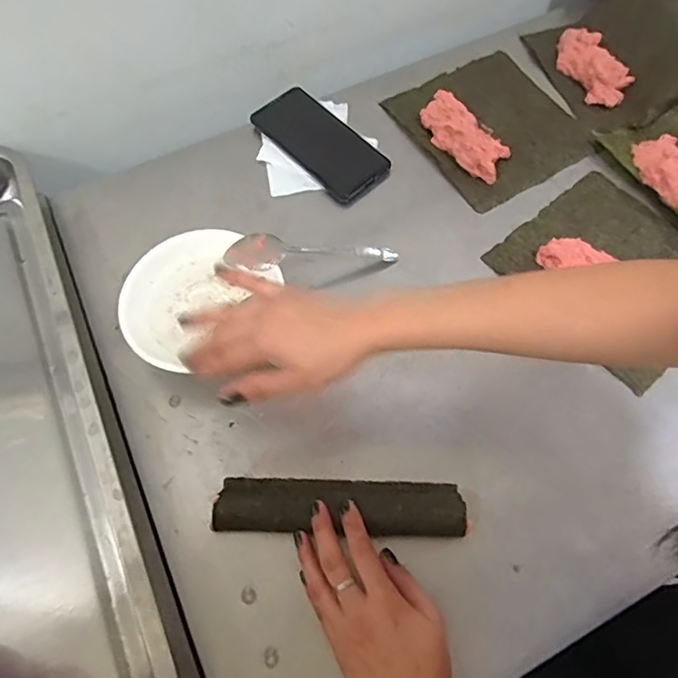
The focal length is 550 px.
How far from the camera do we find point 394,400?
50.1 centimetres

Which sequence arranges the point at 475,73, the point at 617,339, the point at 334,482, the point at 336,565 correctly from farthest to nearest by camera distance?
1. the point at 475,73
2. the point at 334,482
3. the point at 336,565
4. the point at 617,339

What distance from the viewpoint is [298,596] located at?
43.7 centimetres

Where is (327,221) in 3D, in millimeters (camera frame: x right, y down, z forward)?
(-12, -127, 591)

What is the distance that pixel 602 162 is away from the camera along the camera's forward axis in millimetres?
595

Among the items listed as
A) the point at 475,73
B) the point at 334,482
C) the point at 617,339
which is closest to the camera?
the point at 617,339

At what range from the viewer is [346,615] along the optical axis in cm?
39.5

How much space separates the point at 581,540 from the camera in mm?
448

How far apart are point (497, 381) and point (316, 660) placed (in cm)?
26.7

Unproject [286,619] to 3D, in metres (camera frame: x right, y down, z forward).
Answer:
(-0.040, 0.213, 0.429)

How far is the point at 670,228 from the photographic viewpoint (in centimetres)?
55.8

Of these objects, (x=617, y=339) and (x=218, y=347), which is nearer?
(x=617, y=339)

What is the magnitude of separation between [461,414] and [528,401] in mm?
60

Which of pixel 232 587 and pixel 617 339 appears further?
pixel 232 587

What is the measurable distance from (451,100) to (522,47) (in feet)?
0.508

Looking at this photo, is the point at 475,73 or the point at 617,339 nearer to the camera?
the point at 617,339

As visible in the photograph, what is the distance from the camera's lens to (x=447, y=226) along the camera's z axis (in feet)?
1.906

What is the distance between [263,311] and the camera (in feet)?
1.325

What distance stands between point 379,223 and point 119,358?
11.65 inches

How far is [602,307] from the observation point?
340 millimetres

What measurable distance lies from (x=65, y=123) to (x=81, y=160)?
0.042 meters

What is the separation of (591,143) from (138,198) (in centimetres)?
51.0

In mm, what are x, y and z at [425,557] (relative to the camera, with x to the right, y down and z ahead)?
(69, 173, 443)
